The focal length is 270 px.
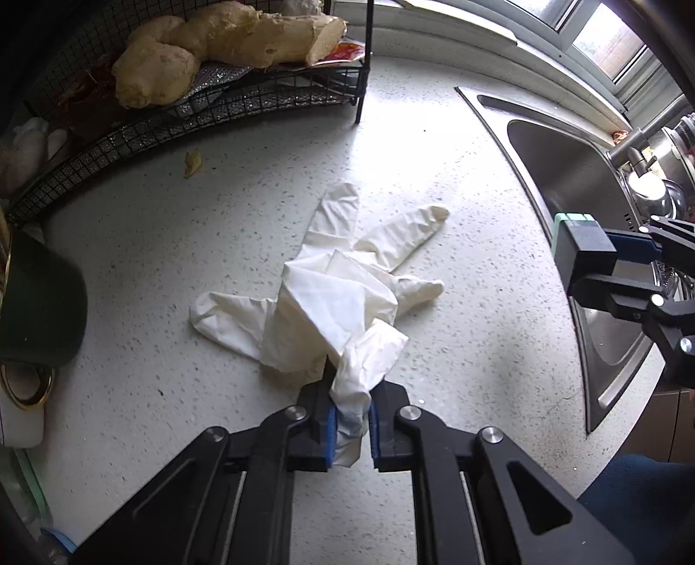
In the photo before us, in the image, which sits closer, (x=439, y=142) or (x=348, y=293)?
(x=348, y=293)

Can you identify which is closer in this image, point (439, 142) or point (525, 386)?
point (525, 386)

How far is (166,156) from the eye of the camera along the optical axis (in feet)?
0.524

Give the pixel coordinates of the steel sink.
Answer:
(578, 204)

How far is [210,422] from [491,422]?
17.8cm

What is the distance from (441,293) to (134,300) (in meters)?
0.202

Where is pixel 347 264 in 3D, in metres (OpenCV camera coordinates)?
(-0.001, -0.013, 0.125)

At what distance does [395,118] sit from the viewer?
20.0 centimetres

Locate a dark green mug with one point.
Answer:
[39, 309]

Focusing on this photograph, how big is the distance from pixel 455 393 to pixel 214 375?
0.474 ft

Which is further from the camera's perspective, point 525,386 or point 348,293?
point 525,386

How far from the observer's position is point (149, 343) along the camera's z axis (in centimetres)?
12.9

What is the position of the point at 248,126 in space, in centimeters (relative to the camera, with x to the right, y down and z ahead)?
(-8.4, -13.7, 17.6)

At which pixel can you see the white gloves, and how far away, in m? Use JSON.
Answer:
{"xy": [335, 304], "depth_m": 0.104}

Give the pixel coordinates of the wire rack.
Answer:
(173, 117)

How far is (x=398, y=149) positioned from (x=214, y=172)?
0.470 ft

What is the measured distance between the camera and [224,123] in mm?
173

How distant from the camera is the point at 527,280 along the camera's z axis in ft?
0.582

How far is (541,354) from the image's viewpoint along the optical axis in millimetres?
164

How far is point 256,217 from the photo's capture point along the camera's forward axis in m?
0.158

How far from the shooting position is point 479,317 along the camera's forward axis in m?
0.163

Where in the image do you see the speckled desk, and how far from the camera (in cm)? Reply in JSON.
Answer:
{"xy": [173, 270], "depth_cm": 14.2}
